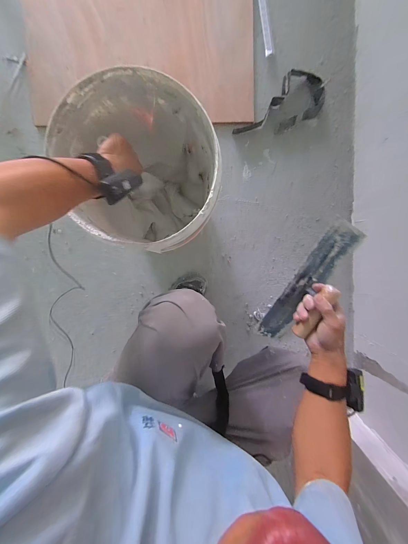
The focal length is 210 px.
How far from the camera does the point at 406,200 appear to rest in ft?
1.868

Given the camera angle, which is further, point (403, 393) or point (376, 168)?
point (376, 168)

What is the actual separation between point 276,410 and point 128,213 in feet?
1.991

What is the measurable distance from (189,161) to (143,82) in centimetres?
20.9

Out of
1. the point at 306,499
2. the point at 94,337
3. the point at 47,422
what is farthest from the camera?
the point at 94,337

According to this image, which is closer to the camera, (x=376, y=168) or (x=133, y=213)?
(x=133, y=213)

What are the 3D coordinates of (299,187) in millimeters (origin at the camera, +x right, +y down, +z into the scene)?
(340, -299, 761)

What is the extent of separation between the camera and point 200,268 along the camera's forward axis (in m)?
0.781

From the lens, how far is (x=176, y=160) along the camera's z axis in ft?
1.875

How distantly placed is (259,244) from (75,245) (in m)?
0.645

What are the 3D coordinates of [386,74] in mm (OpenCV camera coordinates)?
(524, -567, 618)

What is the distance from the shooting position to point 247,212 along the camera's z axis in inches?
29.72

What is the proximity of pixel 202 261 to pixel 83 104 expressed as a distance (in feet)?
1.695

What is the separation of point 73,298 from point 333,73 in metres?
1.169

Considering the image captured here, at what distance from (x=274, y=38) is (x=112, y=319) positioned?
109.8cm

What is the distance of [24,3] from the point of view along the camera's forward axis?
0.651m

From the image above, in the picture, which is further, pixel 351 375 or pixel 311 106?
pixel 311 106

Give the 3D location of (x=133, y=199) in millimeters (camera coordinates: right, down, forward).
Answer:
(-189, -195, 578)

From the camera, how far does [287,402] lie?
51.3cm

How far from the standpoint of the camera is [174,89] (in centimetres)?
37.2

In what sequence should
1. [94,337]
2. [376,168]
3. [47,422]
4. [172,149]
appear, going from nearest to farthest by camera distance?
1. [47,422]
2. [172,149]
3. [376,168]
4. [94,337]

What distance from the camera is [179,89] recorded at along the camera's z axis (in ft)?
1.201

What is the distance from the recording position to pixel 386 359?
25.55 inches
